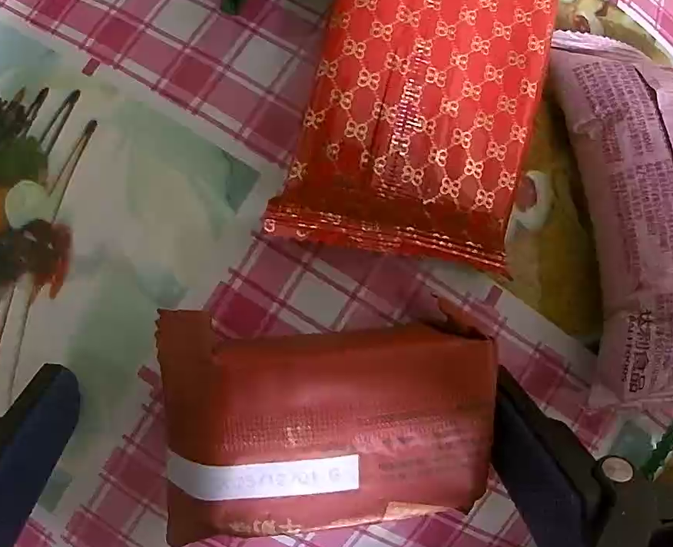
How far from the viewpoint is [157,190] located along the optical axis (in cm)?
10.9

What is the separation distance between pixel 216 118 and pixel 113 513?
10.9cm

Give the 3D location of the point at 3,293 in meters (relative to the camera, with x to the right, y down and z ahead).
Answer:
(-0.088, 0.007, 0.103)

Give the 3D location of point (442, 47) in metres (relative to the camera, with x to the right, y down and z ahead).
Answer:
(0.025, -0.048, 0.093)

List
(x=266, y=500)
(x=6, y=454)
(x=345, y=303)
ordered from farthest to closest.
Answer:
(x=345, y=303), (x=266, y=500), (x=6, y=454)

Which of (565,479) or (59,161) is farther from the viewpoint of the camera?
(59,161)

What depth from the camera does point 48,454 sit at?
8.4 cm

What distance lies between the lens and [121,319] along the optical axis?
0.108m

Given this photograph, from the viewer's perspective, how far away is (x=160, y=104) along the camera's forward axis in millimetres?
108

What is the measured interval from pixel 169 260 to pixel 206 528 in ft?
0.208

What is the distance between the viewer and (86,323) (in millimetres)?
107

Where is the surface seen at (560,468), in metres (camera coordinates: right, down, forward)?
(0.042, 0.036, 0.075)

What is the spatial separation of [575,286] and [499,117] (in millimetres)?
55

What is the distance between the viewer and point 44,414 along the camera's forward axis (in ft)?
0.274

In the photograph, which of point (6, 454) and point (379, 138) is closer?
point (6, 454)

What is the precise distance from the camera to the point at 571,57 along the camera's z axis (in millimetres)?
106

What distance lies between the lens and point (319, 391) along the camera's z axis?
88 mm

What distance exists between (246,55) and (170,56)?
20 millimetres

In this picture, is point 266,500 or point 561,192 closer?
point 266,500

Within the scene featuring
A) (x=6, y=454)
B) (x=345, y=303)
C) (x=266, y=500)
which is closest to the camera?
(x=6, y=454)

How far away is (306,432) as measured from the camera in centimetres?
8.8

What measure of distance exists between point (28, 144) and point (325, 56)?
0.270 feet

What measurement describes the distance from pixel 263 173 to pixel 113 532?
106 mm
